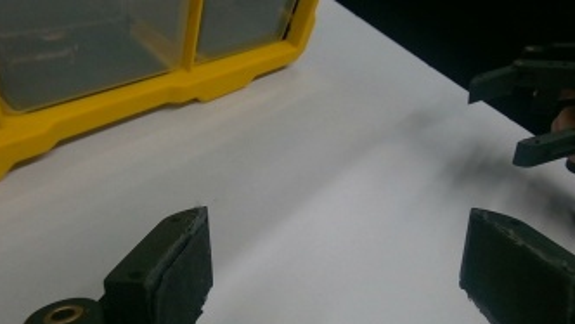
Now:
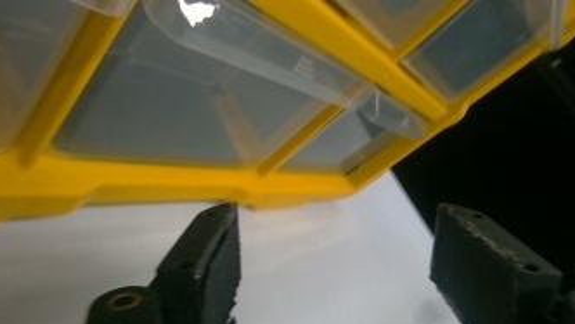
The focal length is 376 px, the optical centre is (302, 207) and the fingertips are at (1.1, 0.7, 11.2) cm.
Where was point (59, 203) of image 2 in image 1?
[37, 143]
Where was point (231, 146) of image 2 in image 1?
[155, 59]
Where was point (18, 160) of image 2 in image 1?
out of view
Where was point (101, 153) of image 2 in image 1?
[45, 101]
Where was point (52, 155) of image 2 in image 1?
[13, 114]
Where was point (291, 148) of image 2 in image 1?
[192, 34]
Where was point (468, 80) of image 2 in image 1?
out of view
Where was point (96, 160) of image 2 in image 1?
[46, 108]
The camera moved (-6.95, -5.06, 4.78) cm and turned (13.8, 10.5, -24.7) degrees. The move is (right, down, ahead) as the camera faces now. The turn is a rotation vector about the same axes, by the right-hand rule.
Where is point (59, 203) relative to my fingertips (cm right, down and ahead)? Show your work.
Same point in image 1: (37, 143)
Lens distortion: small
Without the rotation = (37, 143) rotated by (-13.8, -10.5, 24.7) degrees = (-23, 98)
Shift in y = 98 − 203 = -105 px
Pixels from centre = 98 − 207 = -109 px
Depth = (focal length × move down − pixels from centre × move ahead) / shift = (376 × (-5.06) − (-109) × 4.78) / (-105) = (-1902.56 − (-521.02)) / (-105) = -1381.54 / (-105) = 13.2 cm
Right of the camera = (x − centre x) × depth / focal length = (59 − 302) × 13.2 / 376 = -8.5 cm
Down from the camera = (y − centre y) × depth / focal length = (203 − 207) × 13.2 / 376 = -0.1 cm
From the fingertips = (right, down, depth) − fingertips = (-8.5, -0.1, 13.2) − (1.1, 0.7, 11.2) = (-9.6, -0.8, 2.0) cm
Between the fingers? no
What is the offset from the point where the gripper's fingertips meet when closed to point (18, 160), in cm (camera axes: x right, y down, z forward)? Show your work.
Same point in image 1: out of view, so can't triangulate
Depth ≈ 11.5 cm
Right of the camera = (x − centre x) × depth / focal length = (18 − 302) × 11.5 / 376 = -8.7 cm
Down from the camera = (y − centre y) × depth / focal length = (160 − 207) × 11.5 / 376 = -1.4 cm
From the fingertips = (right, down, depth) − fingertips = (-8.7, -1.4, 11.5) − (1.1, 0.7, 11.2) = (-9.8, -2.1, 0.3) cm
Between the fingers? no
